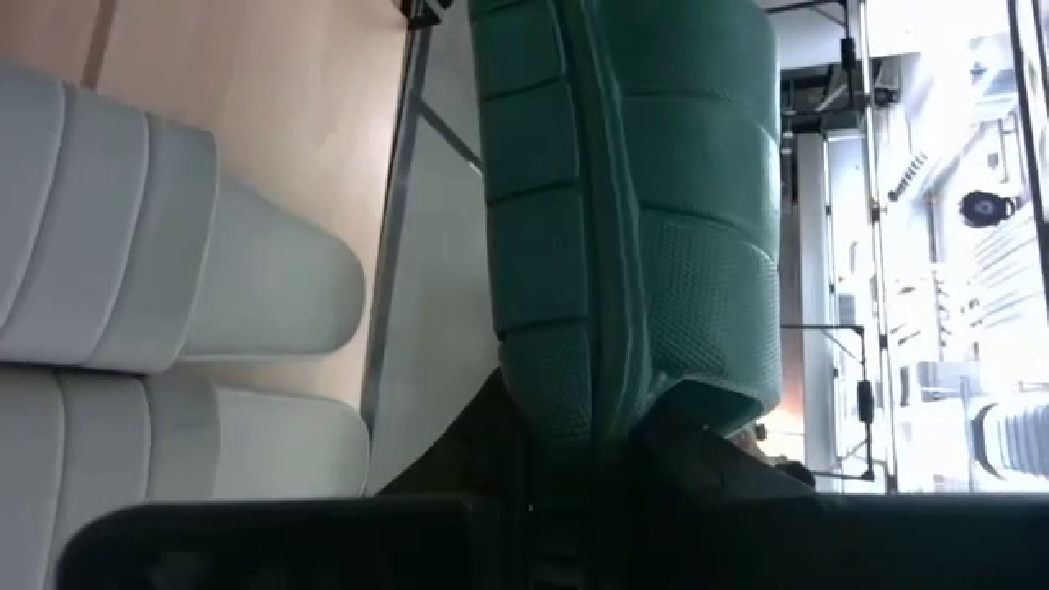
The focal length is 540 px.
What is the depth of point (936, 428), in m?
3.678
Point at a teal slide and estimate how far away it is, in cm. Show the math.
Location: (628, 84)
Opposite edges: (491, 254), (777, 232)
Size in pixels = sqrt((777 - 491)^2 + (254 - 232)^2) = 287 px
Physical size ≈ 5.4 cm
Depth = focal length * physical size / size in pixels = 540 * 5.4 / 287 = 10.2 cm
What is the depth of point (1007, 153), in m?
3.454
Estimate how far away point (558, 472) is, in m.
0.084
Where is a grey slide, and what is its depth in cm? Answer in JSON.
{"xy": [118, 441], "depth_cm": 17.8}
